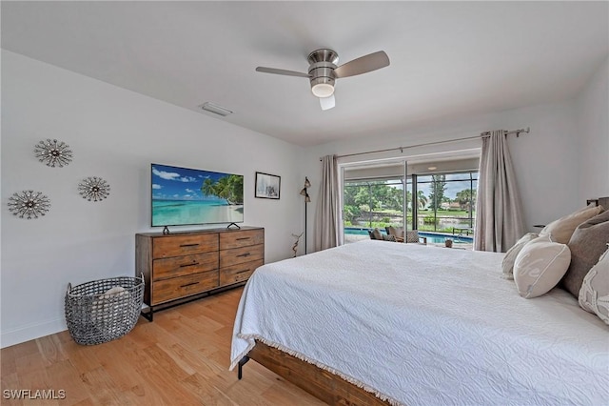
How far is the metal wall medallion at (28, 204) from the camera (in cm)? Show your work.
Edges: (6, 204), (50, 204)
True span: about 38.6 cm
Span in pixels = 50 - 6 = 44 px
Focal length: about 250 px
Depth = focal length * true span / span in pixels = 250 * 38.6 / 44 = 219.3 cm
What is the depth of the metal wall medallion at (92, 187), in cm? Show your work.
Edges: (77, 189), (110, 189)
True span: about 33.9 cm
Span in pixels = 110 - 77 = 33 px
Depth = focal length * true span / span in pixels = 250 * 33.9 / 33 = 256.8 cm
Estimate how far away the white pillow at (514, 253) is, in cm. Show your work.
Edges: (535, 232), (506, 278)
True span: about 34.4 cm
Span in pixels = sqrt((535 - 506)^2 + (278 - 232)^2) = 54 px
Depth = focal length * true span / span in pixels = 250 * 34.4 / 54 = 159.3 cm
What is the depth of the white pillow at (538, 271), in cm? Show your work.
Edges: (541, 236), (541, 295)
True span: about 28.2 cm
Span in pixels = 295 - 236 = 59 px
Depth = focal length * true span / span in pixels = 250 * 28.2 / 59 = 119.5 cm
